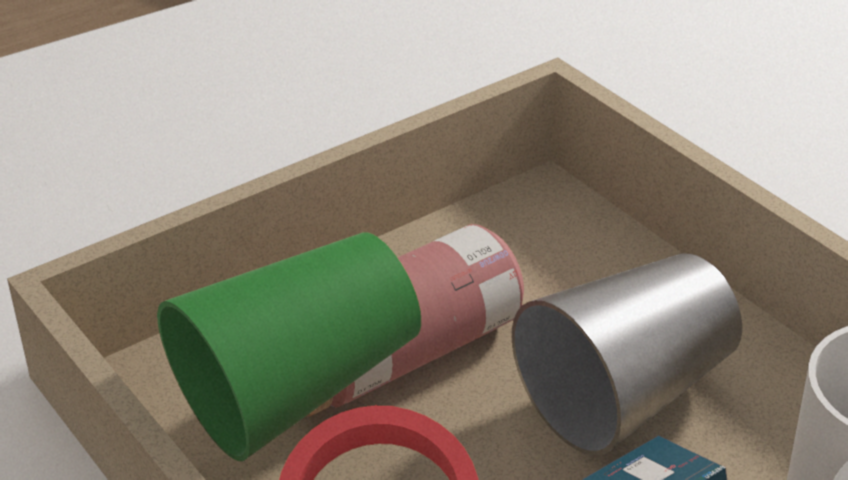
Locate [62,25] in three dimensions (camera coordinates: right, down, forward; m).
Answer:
(-0.631, -0.374, 2.633)

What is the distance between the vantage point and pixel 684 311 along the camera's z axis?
0.808 m

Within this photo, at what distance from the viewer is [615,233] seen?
987 mm

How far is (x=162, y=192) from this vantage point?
103.5 cm

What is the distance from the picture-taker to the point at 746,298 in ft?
3.060

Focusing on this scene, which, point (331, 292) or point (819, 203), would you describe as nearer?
point (331, 292)

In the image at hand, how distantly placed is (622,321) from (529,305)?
5.3 centimetres

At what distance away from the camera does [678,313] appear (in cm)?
80.5

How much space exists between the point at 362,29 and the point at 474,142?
0.822 feet

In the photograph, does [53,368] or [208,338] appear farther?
[53,368]

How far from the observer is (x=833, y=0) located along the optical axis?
123.8 centimetres

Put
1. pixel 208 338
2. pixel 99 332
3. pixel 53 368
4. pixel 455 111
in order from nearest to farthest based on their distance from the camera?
1. pixel 208 338
2. pixel 53 368
3. pixel 99 332
4. pixel 455 111

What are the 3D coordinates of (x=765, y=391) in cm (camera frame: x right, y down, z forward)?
(19.6, 8.7, 86.7)

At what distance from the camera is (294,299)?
2.443 feet

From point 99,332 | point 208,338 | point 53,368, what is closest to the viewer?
point 208,338

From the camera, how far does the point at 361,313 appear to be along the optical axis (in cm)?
75.7

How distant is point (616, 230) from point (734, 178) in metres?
0.105

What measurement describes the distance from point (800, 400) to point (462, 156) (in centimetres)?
27.6

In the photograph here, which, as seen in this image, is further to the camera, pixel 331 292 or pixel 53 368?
pixel 53 368

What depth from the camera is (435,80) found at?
1.147 metres

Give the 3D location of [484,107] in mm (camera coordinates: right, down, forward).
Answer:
(40, -87, 987)

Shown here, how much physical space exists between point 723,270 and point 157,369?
35.2 centimetres

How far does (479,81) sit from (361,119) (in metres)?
0.102
